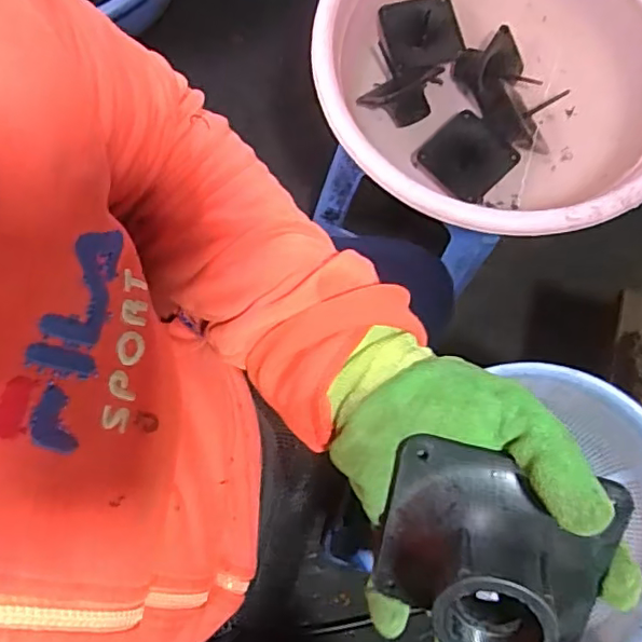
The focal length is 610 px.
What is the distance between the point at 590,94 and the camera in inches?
30.84

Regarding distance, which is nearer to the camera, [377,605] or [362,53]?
[377,605]

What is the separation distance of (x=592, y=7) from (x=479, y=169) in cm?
25.6

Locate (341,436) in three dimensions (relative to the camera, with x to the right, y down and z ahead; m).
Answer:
(0.008, 0.054, 0.286)

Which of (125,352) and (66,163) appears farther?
(125,352)

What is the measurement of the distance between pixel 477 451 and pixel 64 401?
0.168 m

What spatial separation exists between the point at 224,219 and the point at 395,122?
0.524 meters

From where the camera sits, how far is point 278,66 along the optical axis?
1.314m

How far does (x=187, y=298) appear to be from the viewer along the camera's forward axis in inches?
13.18

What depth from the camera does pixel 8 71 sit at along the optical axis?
0.170 meters

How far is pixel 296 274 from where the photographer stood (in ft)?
0.991

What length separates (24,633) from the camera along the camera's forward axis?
0.187m

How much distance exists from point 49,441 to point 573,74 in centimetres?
79.8

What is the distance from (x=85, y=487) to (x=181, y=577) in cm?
12.3

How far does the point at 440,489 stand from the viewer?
26.1cm

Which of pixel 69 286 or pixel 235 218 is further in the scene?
pixel 235 218

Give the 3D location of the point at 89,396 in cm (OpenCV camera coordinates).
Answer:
(-8.1, 2.6, 20.5)

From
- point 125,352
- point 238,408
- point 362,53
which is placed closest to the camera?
point 125,352

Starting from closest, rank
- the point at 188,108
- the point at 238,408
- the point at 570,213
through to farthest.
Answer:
the point at 188,108 → the point at 238,408 → the point at 570,213

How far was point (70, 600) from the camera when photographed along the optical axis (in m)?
0.199

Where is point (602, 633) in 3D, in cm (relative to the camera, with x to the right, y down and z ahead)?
(25.7, 28.9, 58.1)

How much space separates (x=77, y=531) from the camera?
19.9cm

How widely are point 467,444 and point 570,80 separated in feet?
2.130
